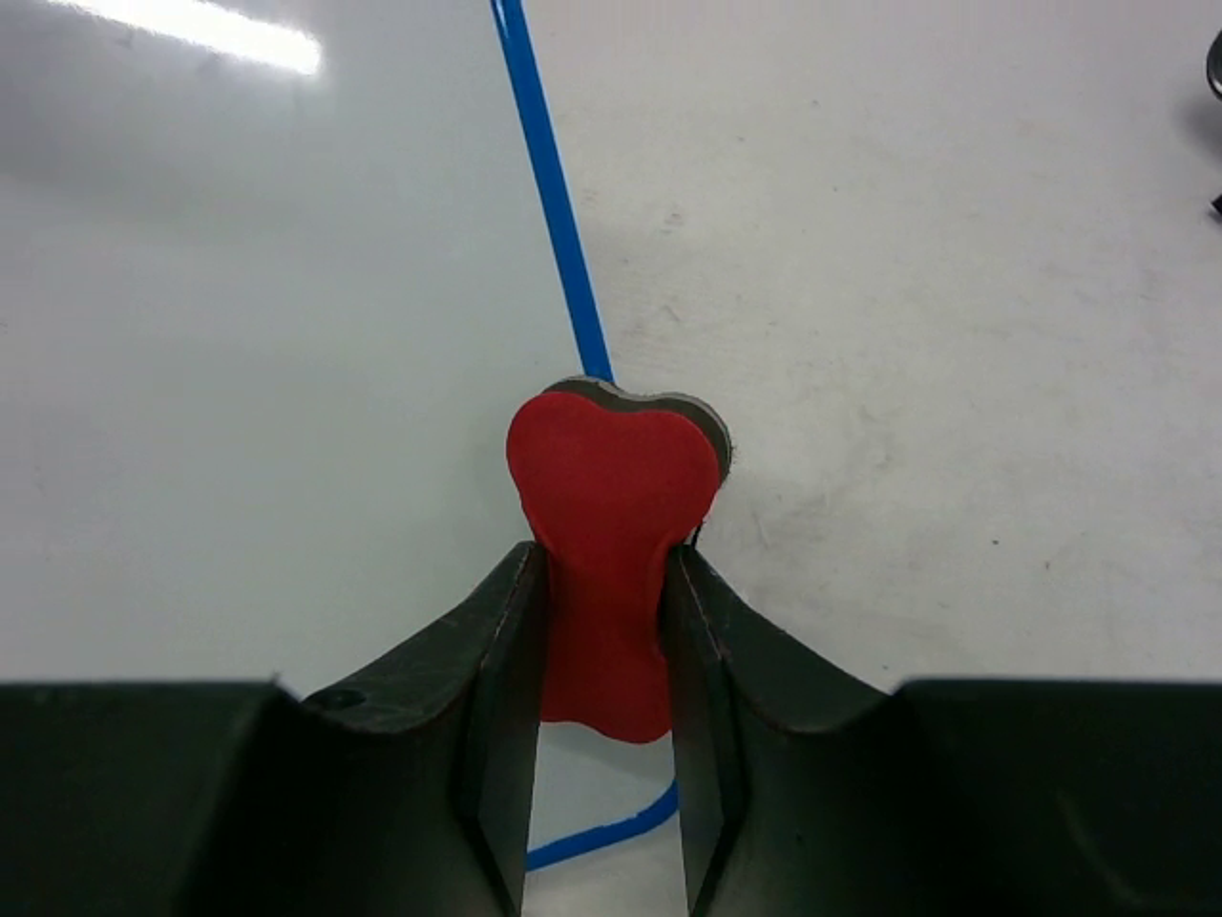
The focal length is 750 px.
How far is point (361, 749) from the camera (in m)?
0.044
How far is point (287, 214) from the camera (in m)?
0.150
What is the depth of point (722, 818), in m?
0.063
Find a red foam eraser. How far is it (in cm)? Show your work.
Pixel: (617, 478)
Endpoints: (559, 720), (629, 395)
Size in the image = sqrt((629 - 559)**2 + (720 - 395)**2) = 332 px
Physical size ~ 6.4 cm
Distance = focal length * physical size / size in the image = 750 * 6.4 / 332 = 14.5 cm
